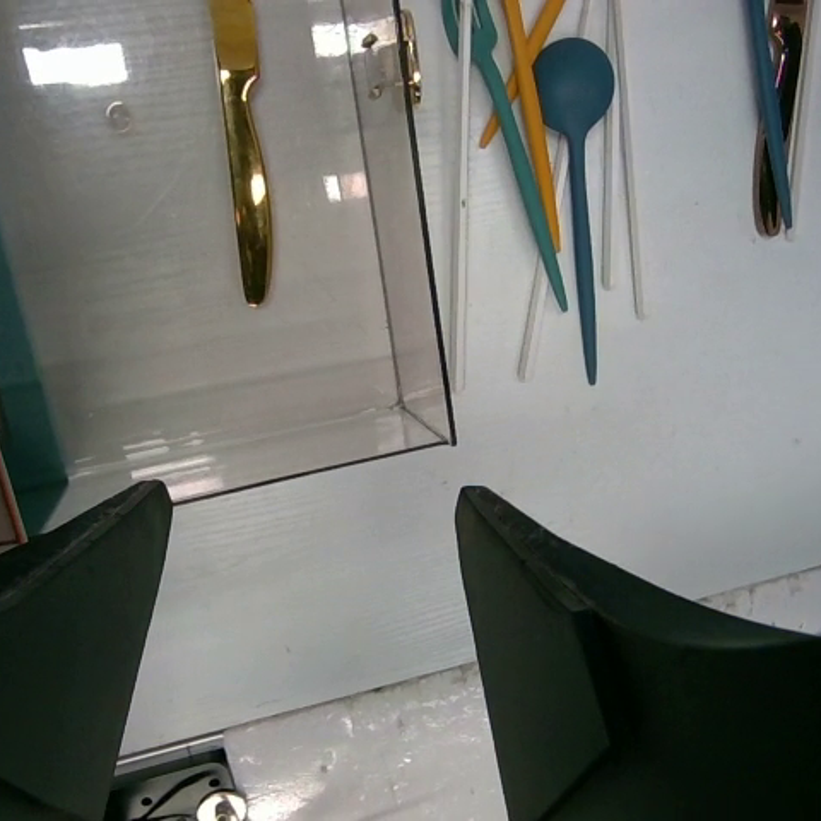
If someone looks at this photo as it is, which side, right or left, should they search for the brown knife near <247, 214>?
Left.
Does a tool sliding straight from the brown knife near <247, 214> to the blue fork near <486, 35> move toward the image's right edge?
Yes.
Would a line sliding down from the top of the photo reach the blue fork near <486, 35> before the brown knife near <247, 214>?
Yes.
